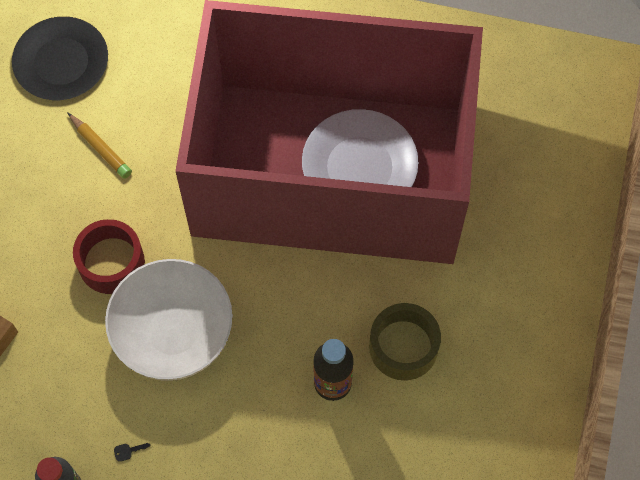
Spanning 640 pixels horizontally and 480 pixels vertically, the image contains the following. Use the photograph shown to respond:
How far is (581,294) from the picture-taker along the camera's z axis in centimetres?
188.4

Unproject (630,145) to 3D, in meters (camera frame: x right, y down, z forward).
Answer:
(0.456, -0.139, 1.950)

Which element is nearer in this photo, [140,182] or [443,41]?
[443,41]

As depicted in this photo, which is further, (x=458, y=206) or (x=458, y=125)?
(x=458, y=125)

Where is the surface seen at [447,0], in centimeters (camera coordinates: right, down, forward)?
(29.4, -55.2, 306.0)

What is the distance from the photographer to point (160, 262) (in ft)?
6.039

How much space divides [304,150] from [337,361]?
0.380m

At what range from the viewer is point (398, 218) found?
1.773 metres

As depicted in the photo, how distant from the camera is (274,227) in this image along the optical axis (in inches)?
72.89

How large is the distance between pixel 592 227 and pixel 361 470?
49.0cm

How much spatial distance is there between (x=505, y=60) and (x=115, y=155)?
1.993ft

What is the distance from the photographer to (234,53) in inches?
75.36

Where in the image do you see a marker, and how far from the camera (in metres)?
[101,147], 1.953 metres

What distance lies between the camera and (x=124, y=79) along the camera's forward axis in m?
2.017

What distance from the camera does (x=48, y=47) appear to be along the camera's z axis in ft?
6.672

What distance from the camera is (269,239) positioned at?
189.5 cm

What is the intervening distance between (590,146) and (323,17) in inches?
18.17

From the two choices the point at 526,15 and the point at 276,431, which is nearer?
the point at 276,431

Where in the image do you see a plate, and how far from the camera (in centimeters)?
(59, 58), 202.6 centimeters
